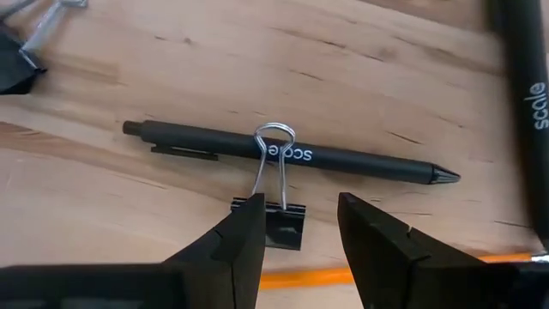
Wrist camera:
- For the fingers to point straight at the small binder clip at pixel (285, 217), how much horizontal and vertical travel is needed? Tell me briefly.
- Just 0.8 centimeters to the left and 1.3 centimeters down.
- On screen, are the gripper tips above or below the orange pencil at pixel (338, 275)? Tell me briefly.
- The gripper tips appear above the orange pencil at pixel (338, 275) in the 2D image.
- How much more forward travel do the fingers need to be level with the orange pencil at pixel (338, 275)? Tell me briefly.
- 1.3 centimeters ahead.
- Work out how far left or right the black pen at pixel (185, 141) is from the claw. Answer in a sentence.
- I'd say 5.0 centimeters to the left.
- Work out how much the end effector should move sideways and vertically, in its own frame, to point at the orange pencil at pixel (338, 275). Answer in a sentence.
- In gripper coordinates, pointing the fingers straight at the orange pencil at pixel (338, 275) calls for a shift of 1.9 centimeters to the right and 4.9 centimeters down.
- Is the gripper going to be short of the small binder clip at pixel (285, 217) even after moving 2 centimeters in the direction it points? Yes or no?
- no
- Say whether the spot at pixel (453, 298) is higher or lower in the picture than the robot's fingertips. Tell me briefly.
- The spot at pixel (453, 298) is lower in the picture.
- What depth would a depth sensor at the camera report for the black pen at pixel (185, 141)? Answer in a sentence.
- The black pen at pixel (185, 141) sits about 11.8 centimeters away.
